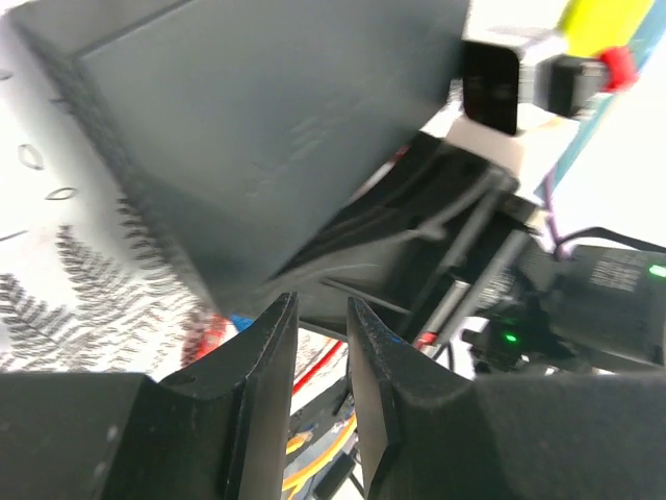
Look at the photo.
Please give distance of the surface at (x=524, y=44) from the surface at (x=611, y=147).
Answer: About 65.9cm
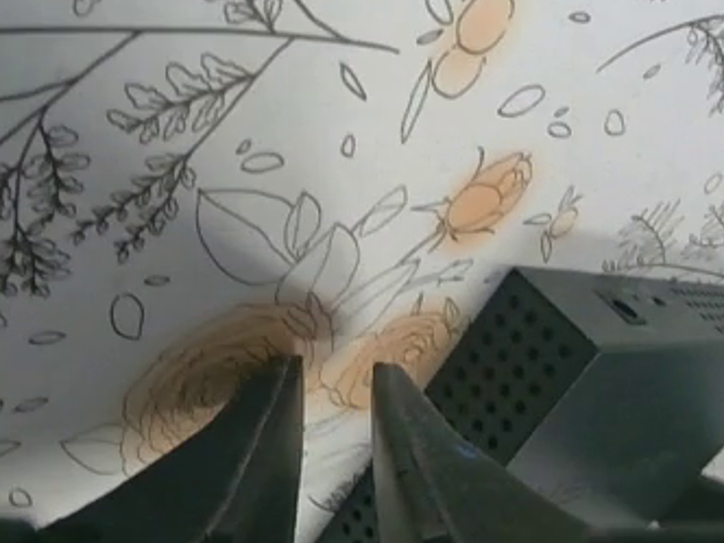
Please give distance of the surface at (x=33, y=321) from the surface at (x=221, y=369).
Answer: About 3.7cm
